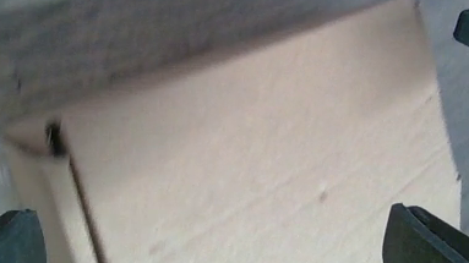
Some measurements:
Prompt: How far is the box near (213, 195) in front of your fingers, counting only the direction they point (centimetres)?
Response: 4.2

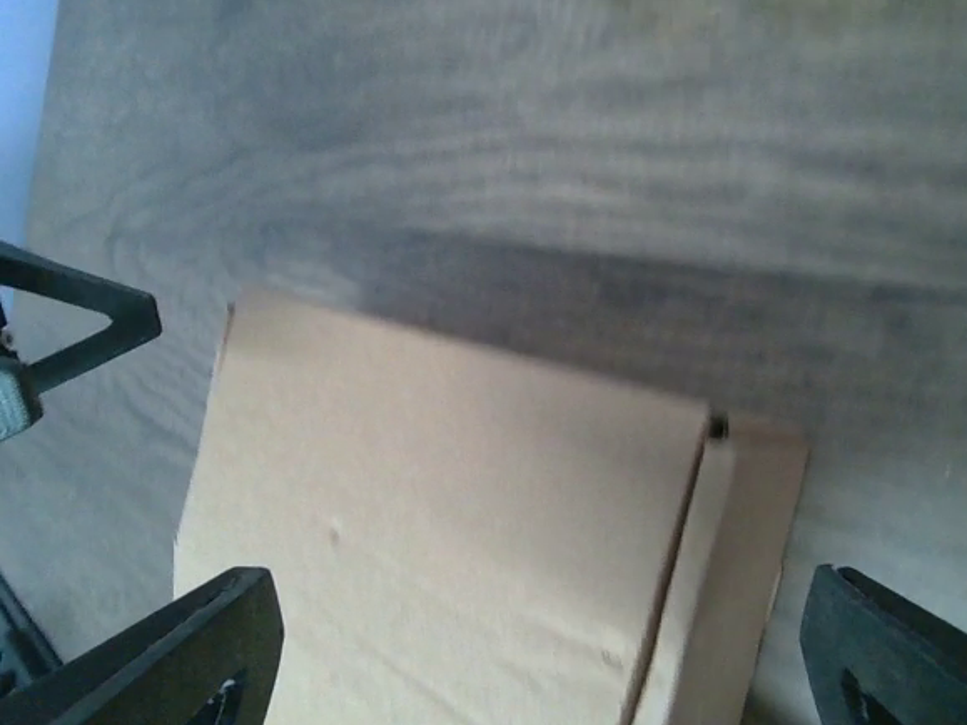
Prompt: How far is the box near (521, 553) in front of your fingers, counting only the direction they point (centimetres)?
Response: 3.3

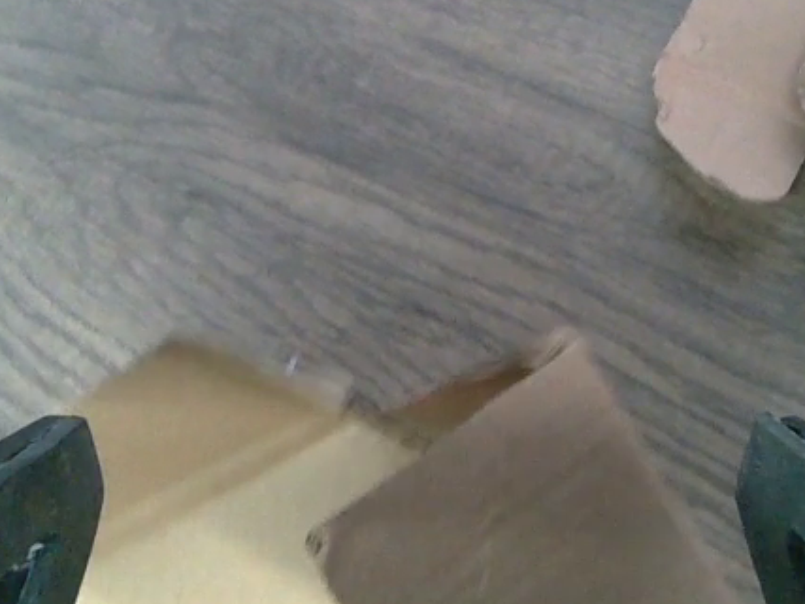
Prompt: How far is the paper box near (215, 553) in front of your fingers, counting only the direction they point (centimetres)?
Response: 4.5

